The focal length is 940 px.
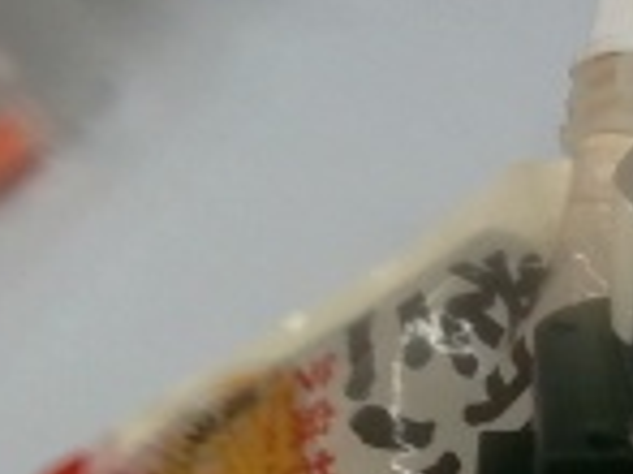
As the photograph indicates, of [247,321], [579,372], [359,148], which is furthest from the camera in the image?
[359,148]

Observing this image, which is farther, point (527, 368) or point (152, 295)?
point (152, 295)

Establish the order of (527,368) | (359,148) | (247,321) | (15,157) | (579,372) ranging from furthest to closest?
1. (15,157)
2. (359,148)
3. (247,321)
4. (527,368)
5. (579,372)

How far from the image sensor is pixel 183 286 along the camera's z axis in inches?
9.07

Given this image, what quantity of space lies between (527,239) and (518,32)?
5.50 inches

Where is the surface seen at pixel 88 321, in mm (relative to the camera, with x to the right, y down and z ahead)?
(-51, 20, 233)

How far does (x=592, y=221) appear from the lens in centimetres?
11.6

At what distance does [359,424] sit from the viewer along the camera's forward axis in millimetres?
116

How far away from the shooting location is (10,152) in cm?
26.9

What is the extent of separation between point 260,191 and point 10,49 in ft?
0.227

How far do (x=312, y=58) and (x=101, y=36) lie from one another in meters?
0.073

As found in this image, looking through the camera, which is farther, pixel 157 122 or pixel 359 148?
pixel 157 122

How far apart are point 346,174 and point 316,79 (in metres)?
0.040

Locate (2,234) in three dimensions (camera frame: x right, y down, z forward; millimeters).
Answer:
(-78, 0, 263)

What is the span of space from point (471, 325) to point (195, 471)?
0.043 meters

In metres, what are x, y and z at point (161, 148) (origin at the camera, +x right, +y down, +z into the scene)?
(-0.039, -0.023, 0.267)

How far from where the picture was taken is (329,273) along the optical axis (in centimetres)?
21.9

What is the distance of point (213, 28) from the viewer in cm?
29.6

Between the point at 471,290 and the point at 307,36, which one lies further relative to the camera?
the point at 307,36

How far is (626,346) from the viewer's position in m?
0.099

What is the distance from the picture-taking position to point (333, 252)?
22.3 centimetres

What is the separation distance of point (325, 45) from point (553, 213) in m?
0.157

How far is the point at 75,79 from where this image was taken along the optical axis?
0.901 feet
